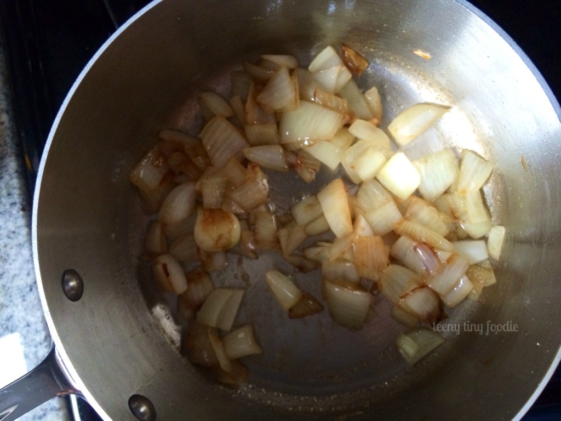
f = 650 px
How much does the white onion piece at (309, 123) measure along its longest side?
2.9 cm
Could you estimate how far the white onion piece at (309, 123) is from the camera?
29.1 cm
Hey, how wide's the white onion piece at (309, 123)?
1.8 cm
